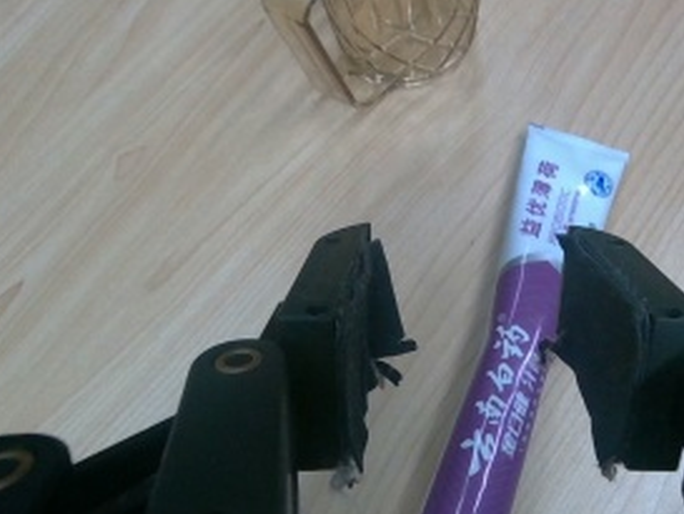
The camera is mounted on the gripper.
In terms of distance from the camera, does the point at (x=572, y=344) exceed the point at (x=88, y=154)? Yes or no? No
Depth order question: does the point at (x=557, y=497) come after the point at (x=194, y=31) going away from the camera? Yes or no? No
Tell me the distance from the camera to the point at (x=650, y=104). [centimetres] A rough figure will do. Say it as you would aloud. Twenty-four centimetres
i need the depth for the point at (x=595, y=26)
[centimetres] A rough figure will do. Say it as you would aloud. Twenty-five centimetres
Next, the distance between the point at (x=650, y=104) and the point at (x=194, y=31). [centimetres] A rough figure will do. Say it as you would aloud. Twenty-four centimetres
